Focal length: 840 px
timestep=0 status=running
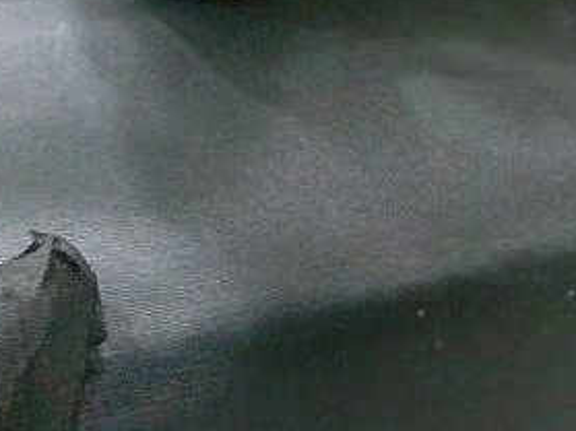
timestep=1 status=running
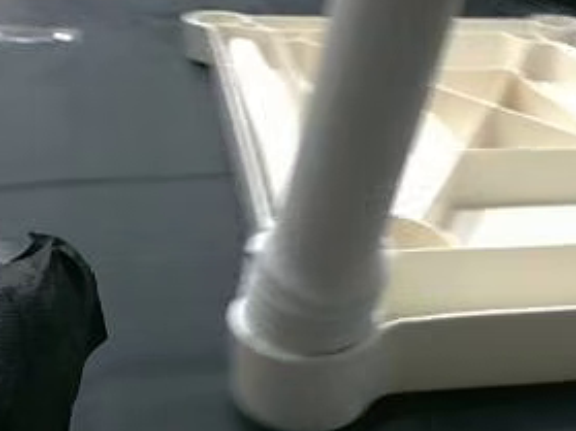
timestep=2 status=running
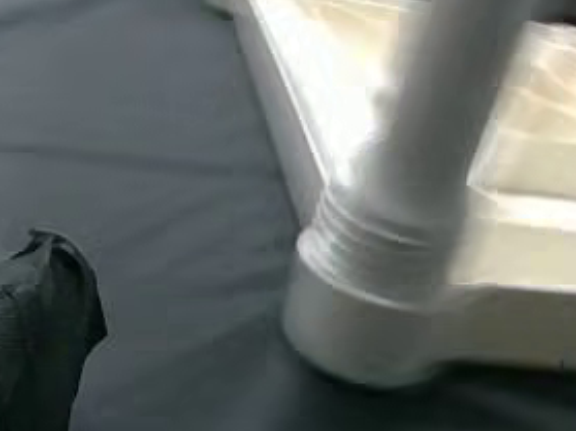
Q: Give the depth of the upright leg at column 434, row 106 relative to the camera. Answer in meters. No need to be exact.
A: 0.26 m
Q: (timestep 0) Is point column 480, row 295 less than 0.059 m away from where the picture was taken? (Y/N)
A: N
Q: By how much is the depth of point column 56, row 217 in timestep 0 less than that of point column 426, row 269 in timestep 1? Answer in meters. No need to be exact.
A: 0.23 m
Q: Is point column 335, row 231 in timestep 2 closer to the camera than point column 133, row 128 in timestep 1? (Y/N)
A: Y
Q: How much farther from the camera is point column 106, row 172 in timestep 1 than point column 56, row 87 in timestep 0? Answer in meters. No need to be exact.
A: 0.40 m
